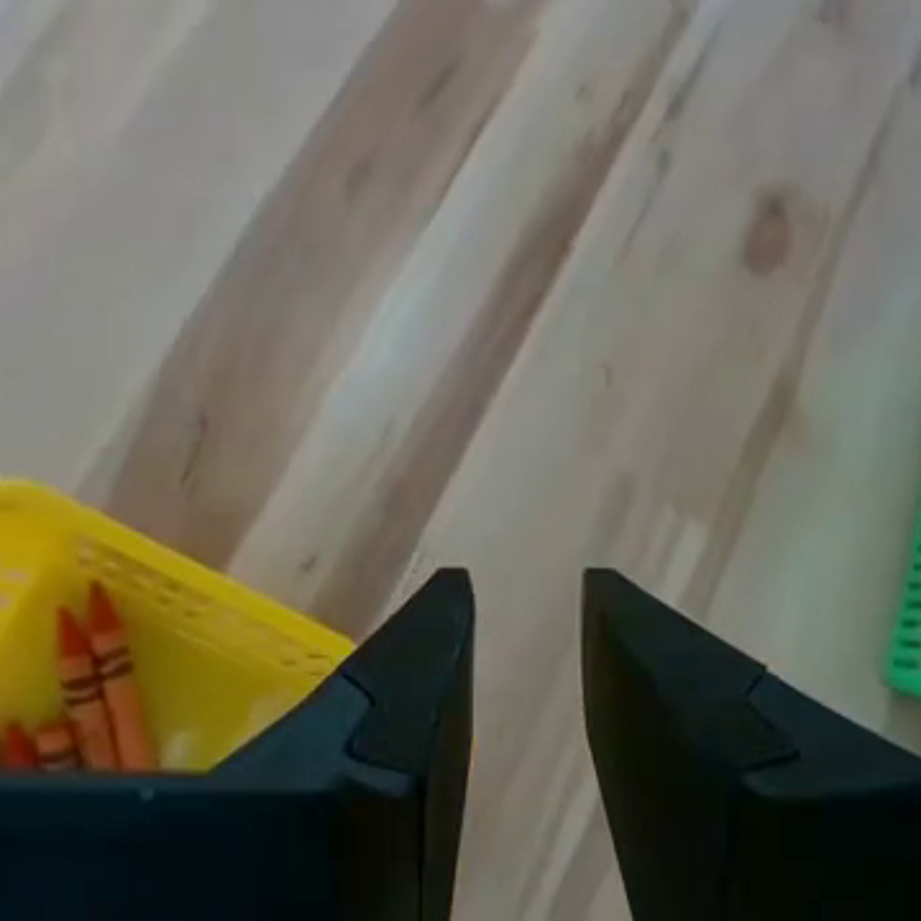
(1) Should a person facing the camera turn right to look at the yellow tray at column 234, row 656?
Solution: Yes.
(2) Suppose two copies of the orange-red crayon at column 80, row 686 slid sideways at the same speed in opposite directions. Which way, left or right, is the one that exits the photo first going?
Solution: Left.
